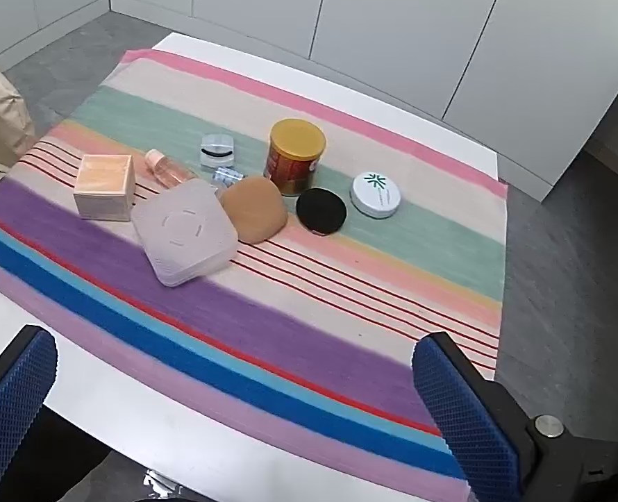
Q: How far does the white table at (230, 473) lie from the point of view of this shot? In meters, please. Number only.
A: 0.293
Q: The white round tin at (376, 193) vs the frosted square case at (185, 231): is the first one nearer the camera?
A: no
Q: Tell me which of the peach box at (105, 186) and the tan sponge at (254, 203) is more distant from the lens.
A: tan sponge
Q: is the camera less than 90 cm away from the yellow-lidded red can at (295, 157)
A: yes
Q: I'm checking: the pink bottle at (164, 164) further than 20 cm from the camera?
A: yes
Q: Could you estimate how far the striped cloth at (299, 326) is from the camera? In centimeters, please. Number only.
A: 37.5
